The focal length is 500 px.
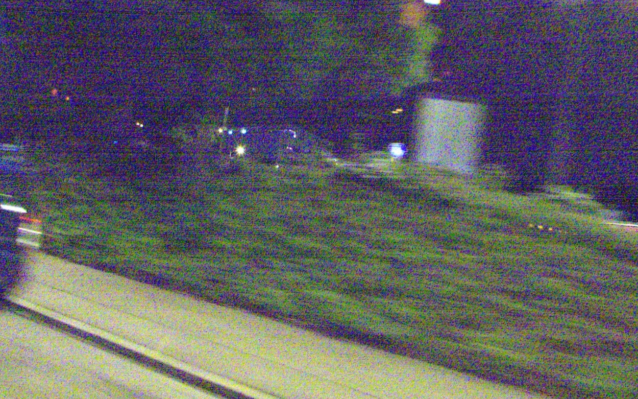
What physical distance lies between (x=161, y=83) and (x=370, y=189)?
5.40 meters

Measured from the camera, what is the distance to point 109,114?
107 feet

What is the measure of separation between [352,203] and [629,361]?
19.1 ft

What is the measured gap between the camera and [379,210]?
10.2 meters

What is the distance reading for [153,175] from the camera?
13.2 m

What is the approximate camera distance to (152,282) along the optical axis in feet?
27.7

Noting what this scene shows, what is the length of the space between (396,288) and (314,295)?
1.23m

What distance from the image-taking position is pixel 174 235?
32.2ft

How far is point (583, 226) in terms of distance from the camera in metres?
8.82

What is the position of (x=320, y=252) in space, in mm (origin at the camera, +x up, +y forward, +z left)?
(-901, 8938, -5)

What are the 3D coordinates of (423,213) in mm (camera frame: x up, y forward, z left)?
(-263, 10198, -2034)

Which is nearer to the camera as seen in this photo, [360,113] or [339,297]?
[339,297]

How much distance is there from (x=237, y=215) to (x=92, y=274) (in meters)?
3.11

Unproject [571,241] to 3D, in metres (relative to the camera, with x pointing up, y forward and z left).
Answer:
(-0.68, 8.82, -4.14)

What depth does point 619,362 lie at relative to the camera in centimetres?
610

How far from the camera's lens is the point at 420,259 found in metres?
8.39

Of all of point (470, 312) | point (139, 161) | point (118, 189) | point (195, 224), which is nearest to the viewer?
point (470, 312)

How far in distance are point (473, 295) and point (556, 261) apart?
1491 millimetres

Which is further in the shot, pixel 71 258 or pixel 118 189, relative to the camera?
pixel 118 189

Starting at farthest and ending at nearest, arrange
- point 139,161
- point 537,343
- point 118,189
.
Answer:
point 139,161
point 118,189
point 537,343

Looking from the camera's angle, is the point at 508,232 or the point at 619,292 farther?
the point at 508,232

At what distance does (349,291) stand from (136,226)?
489 cm

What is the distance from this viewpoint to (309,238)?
9600mm
